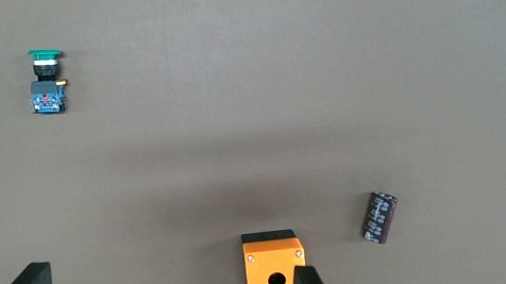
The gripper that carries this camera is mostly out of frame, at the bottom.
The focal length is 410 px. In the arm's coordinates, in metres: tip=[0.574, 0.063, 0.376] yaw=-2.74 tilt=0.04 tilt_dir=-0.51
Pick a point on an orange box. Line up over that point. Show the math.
Orange box: pixel (272, 254)
Spot straight below the gripper: (199, 146)
Error right in the picture ≈ 0.089 m
Error up in the picture ≈ -0.127 m
Picture right, in the arm's axes = (cos(yaw), sin(yaw)) = (cos(-2.74), sin(-2.74)) = (-0.920, -0.391)
Picture up, in the arm's axes = (-sin(yaw), cos(yaw)) = (0.391, -0.920)
Move = error right · picture right + error up · picture up = 0.089 · (-0.920, -0.391) + (-0.127) · (0.391, -0.920) = (-0.132, 0.082) m
Target = tip + move = (0.574, 0.063) + (-0.132, 0.082) = (0.442, 0.145) m
Distance to move = √((-0.132)² + 0.082²) = 0.155 m
Already lined up (within 0.02 m)? 0.155 ≥ 0.02, so no
